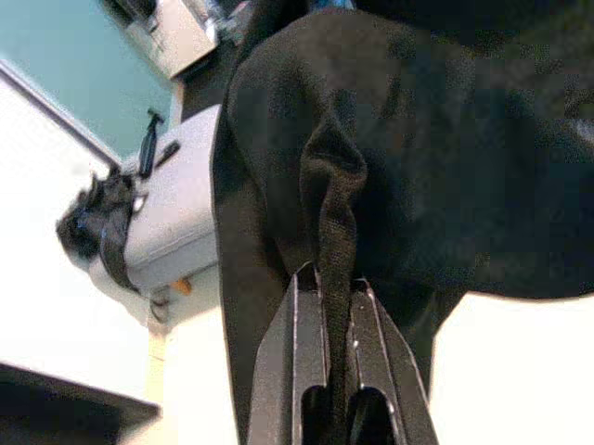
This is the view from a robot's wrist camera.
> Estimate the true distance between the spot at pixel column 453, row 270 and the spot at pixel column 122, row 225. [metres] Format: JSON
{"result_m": 1.044}
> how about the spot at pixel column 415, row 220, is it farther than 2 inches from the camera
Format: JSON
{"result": true}
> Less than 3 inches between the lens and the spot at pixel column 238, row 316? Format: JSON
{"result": false}
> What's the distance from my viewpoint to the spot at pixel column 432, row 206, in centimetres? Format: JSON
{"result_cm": 10.5}
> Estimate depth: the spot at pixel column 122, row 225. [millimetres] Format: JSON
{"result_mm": 1012}
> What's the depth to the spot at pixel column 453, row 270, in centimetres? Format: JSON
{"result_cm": 10.6}
